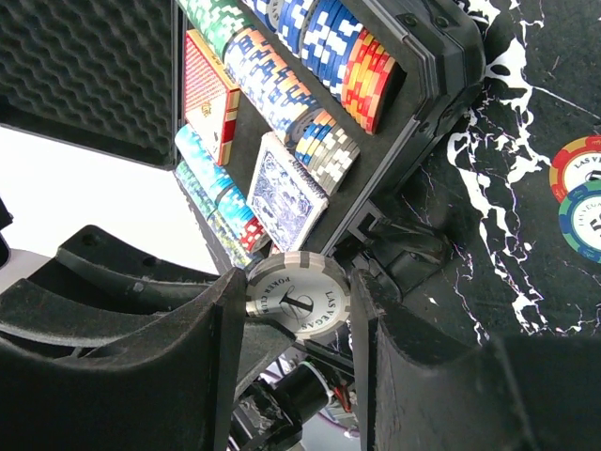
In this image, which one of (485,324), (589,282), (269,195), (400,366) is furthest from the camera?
(269,195)

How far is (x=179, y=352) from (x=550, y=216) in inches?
7.75

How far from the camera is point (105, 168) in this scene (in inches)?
27.13

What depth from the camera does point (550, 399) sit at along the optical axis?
0.098 feet

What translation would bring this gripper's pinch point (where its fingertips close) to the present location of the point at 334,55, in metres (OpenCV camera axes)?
(0.016, -0.097, 0.037)

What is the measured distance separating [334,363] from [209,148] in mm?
302

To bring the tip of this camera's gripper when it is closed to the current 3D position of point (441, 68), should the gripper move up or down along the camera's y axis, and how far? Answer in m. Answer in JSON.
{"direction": "up", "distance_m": 0.083}

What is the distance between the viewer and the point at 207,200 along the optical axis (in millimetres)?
427

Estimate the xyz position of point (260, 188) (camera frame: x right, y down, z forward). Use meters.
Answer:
(-0.030, -0.029, 0.317)

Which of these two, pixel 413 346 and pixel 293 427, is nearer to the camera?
pixel 413 346

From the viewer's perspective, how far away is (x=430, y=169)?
0.251 meters

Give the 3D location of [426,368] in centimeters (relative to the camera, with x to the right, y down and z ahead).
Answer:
(1.3, 1.5, 4.2)

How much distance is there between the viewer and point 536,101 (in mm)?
183

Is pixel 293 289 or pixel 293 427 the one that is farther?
pixel 293 427

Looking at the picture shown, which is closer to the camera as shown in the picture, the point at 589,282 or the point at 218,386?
the point at 218,386

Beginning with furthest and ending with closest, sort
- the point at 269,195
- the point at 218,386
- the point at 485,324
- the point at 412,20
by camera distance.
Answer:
1. the point at 269,195
2. the point at 485,324
3. the point at 412,20
4. the point at 218,386

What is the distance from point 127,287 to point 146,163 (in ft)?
1.075

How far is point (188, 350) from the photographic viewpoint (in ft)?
0.247

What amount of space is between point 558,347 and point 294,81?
0.724 feet

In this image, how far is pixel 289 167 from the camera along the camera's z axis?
269 mm

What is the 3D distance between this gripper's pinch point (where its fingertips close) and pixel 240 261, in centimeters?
26.8

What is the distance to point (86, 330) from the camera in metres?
0.164

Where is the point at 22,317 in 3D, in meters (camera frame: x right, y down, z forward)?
(-0.110, 0.036, 0.164)

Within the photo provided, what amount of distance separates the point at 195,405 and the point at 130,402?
27 millimetres

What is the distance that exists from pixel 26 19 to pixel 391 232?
0.369 m

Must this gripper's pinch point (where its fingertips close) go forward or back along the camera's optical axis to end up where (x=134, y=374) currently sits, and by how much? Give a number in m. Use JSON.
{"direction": "back", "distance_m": 0.098}

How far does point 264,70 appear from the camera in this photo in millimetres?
237
